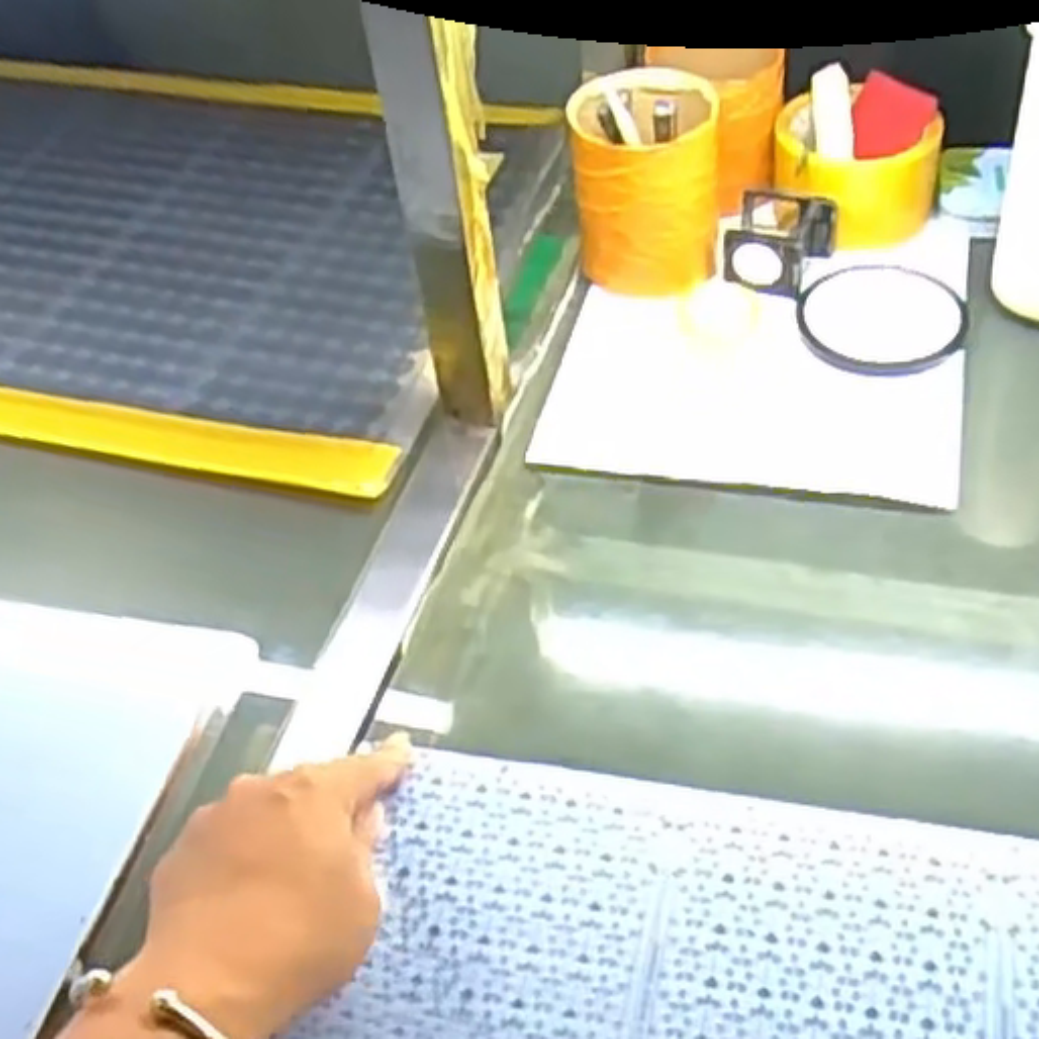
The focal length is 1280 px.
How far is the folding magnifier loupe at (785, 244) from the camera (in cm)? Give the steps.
Opposite edges: (722, 244), (834, 244)
Physical size ≈ 6.4 cm
Size in pixels = 834 - 722 = 112 px
Depth = focal length * physical size / size in pixels = 1280 * 6.4 / 112 = 73.1 cm
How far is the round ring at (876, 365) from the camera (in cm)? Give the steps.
Opposite edges: (794, 318), (970, 318)
Physical size ≈ 9.6 cm
Size in pixels = 970 - 794 = 176 px
Depth = focal length * physical size / size in pixels = 1280 * 9.6 / 176 = 69.8 cm
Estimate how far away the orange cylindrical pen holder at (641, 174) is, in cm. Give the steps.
Opposite edges: (645, 66), (644, 297)
Physical size ≈ 12.8 cm
Size in pixels = sqrt((645 - 644)^2 + (297 - 66)^2) = 231 px
Depth = focal length * physical size / size in pixels = 1280 * 12.8 / 231 = 70.9 cm
